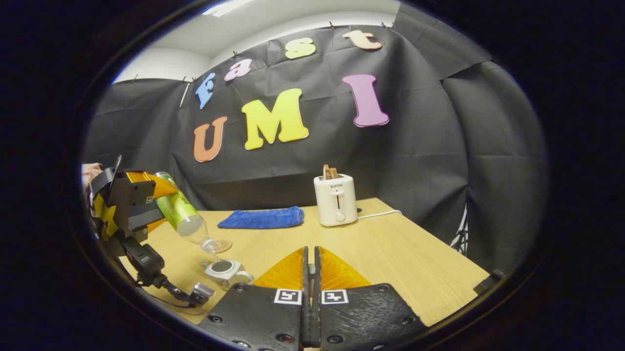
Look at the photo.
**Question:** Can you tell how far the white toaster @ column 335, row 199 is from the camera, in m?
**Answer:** 0.462 metres.

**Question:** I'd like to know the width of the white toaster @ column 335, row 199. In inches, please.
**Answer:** 4.7 inches.

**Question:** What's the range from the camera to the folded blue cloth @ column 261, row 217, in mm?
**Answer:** 580 millimetres.

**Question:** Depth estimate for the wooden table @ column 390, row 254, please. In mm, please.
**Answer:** 263 millimetres.

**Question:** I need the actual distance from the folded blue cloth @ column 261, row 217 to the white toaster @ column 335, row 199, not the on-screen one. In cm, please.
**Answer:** 31.7 centimetres.

